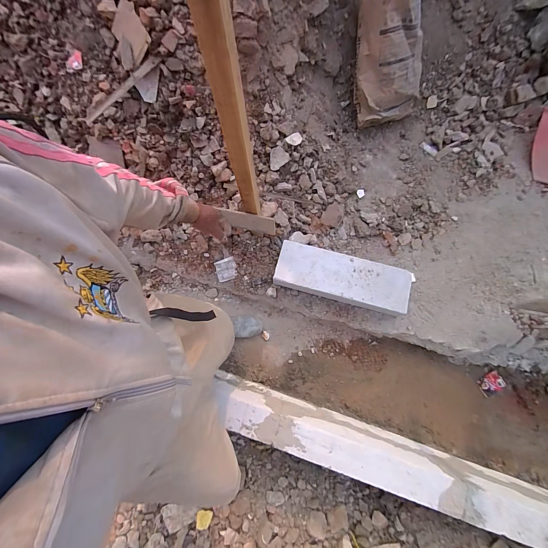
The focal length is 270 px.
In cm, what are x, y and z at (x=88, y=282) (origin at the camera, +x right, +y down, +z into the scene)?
(-16.1, 0.7, 23.3)

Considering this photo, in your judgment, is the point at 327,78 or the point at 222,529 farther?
the point at 327,78

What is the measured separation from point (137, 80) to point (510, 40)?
2056 millimetres

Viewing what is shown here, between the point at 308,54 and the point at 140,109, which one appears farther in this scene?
the point at 308,54

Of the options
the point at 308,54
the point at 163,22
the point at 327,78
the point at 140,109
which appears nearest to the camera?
the point at 163,22

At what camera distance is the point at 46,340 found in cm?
17.2

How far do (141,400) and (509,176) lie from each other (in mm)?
2058

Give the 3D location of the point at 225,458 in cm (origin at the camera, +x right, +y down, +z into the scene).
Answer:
(-12.8, 48.3, 70.4)

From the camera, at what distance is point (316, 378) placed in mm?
1335

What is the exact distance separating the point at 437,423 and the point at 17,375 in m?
1.521

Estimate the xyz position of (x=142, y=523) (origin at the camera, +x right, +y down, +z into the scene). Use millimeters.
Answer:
(-534, 1010, 1091)

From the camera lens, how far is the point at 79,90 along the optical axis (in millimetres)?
1219

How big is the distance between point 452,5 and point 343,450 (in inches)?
91.66

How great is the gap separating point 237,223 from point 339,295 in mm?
556

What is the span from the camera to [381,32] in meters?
1.278

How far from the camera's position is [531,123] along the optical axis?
63.27 inches

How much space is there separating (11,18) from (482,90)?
2.402 m

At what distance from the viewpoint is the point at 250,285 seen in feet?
4.421

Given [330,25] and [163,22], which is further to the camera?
[330,25]

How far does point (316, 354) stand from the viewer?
136.5cm

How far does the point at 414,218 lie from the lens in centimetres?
140.0

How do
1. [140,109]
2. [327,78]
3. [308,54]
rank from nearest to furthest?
[140,109]
[308,54]
[327,78]

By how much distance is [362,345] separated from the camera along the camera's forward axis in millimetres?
1353
